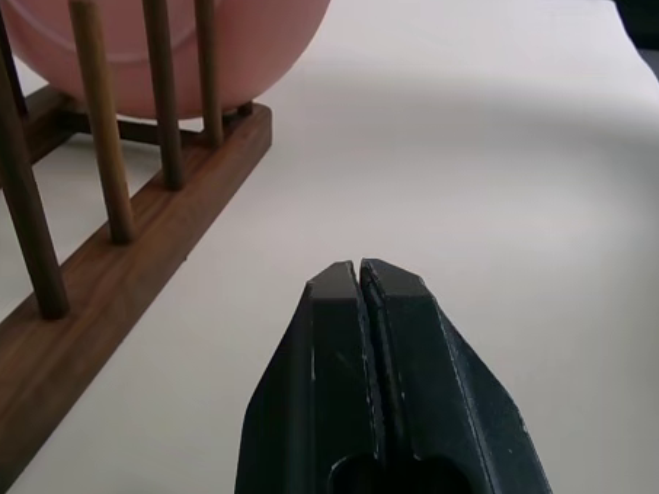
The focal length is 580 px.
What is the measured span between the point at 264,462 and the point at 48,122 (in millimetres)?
262

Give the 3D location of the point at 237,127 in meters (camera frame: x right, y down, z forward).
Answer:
(-0.042, -0.055, 0.261)

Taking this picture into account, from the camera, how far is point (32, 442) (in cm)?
14.4

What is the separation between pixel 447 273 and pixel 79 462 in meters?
0.137

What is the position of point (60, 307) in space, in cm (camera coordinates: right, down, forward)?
(-7.6, 1.7, 15.9)

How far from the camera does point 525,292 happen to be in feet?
0.698

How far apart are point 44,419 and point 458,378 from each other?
0.402 feet

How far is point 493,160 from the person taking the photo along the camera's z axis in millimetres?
293

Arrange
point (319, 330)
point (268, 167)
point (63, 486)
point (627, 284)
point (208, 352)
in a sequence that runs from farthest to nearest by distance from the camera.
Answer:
point (268, 167), point (627, 284), point (208, 352), point (63, 486), point (319, 330)

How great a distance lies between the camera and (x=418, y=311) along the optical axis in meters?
0.078

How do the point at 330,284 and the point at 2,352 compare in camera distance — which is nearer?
the point at 330,284

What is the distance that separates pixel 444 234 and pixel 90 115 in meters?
0.142

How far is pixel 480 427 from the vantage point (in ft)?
0.212

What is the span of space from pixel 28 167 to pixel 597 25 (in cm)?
51.7

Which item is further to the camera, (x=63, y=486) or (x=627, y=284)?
(x=627, y=284)

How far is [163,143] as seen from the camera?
0.678 feet

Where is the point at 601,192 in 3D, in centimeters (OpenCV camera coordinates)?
(12.8, -2.6, 27.6)

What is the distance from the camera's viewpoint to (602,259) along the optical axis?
0.233 m

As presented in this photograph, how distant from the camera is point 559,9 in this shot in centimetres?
54.5

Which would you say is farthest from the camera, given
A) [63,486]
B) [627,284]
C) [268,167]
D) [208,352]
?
[268,167]

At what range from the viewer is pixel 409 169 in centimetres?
27.9

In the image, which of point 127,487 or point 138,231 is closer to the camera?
point 127,487

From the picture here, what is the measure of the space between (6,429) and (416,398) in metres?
0.113
